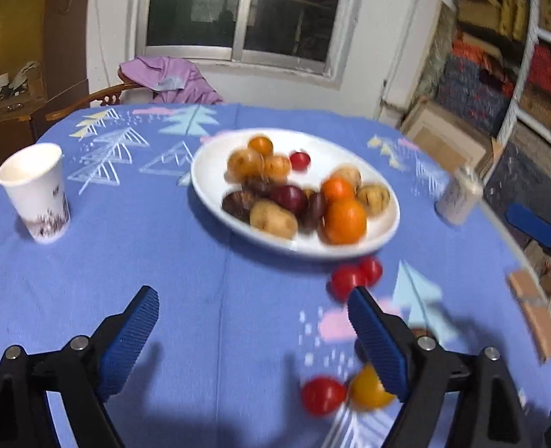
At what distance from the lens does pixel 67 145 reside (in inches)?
12.80

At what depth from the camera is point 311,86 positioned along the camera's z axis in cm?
129.9

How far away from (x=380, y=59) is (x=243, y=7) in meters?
0.816

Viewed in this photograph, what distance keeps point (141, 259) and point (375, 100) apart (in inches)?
63.10

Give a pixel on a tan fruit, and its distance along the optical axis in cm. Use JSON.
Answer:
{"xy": [272, 219], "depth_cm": 22.3}

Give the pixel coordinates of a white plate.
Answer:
(213, 190)

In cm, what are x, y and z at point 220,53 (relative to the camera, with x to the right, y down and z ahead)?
(-28.3, -93.0, 118.5)

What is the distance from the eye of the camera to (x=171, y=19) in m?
1.008

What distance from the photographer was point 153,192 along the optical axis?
0.286m

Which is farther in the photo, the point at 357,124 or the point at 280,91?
the point at 280,91

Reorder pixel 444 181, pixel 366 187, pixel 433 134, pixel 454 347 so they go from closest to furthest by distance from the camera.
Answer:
pixel 454 347 → pixel 366 187 → pixel 444 181 → pixel 433 134

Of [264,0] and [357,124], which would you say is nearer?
[357,124]

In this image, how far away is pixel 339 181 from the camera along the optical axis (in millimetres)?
282

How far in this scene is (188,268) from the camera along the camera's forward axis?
0.721ft

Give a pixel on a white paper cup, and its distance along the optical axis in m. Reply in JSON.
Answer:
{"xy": [36, 193], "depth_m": 0.156}

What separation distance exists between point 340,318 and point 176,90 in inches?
39.84

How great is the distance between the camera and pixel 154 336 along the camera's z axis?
16.6 centimetres

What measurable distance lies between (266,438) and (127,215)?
0.247 metres

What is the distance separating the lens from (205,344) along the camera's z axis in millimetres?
173

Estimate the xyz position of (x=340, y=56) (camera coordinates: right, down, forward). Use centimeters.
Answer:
(39.4, -95.2, 125.7)

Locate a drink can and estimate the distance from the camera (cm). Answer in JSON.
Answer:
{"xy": [459, 200], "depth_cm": 34.6}
